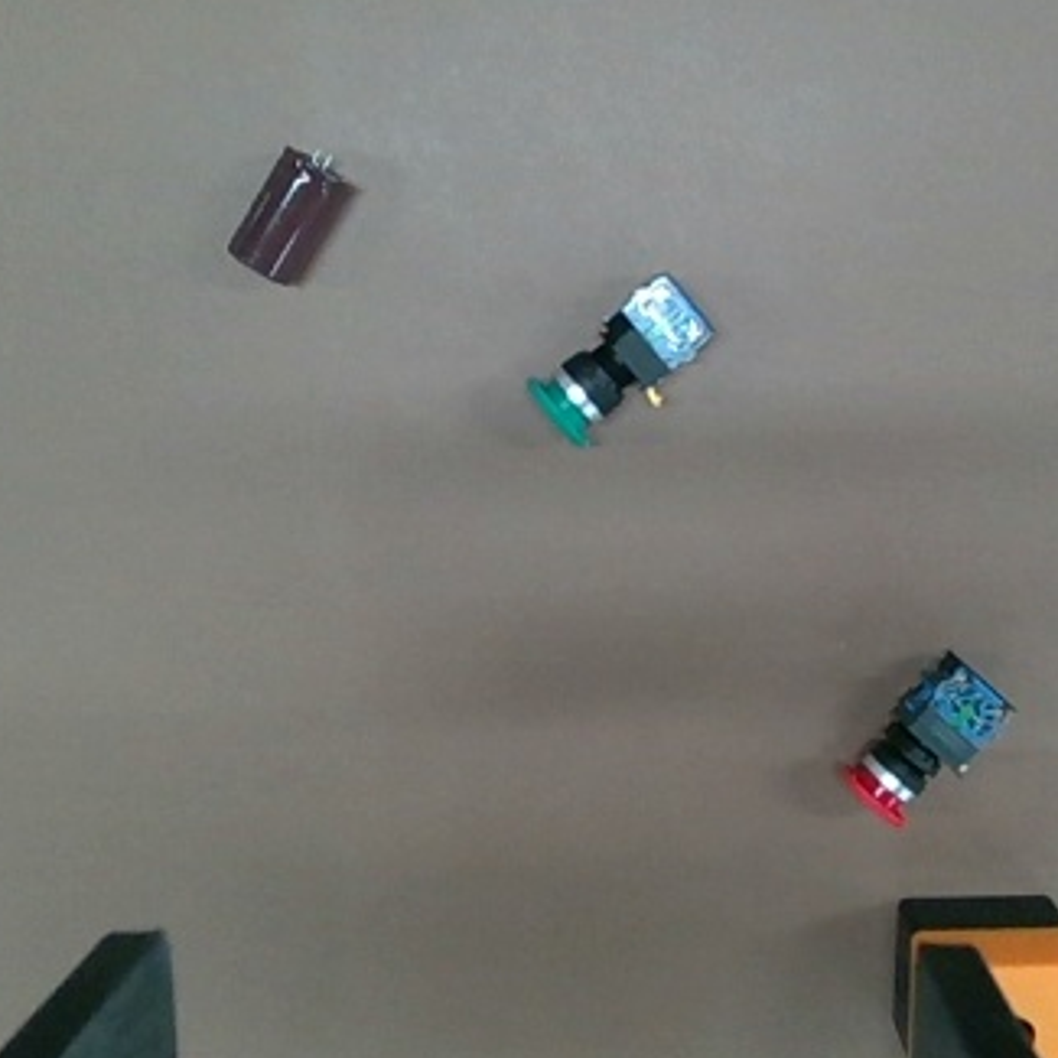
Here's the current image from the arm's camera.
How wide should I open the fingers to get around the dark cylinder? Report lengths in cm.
3.5

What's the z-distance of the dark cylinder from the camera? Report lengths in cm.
52.0

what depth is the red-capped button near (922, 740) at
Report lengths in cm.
56.7

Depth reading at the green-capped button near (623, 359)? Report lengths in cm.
53.2

